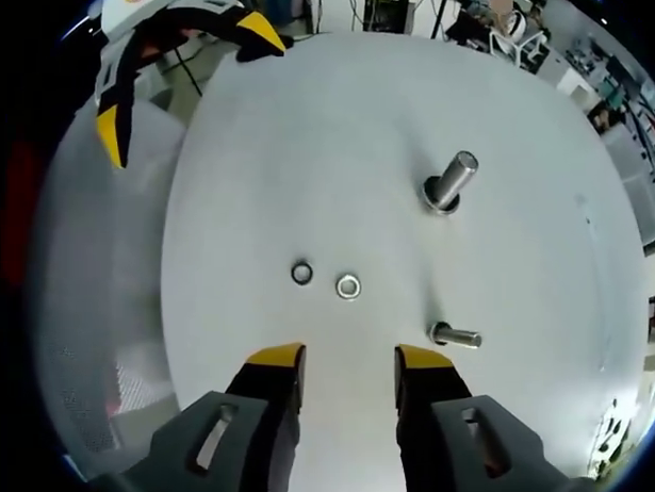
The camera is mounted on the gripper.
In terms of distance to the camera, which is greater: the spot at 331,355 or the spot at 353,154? the spot at 353,154
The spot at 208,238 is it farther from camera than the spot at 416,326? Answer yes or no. yes
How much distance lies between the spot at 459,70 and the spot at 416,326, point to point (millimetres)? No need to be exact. 444 mm
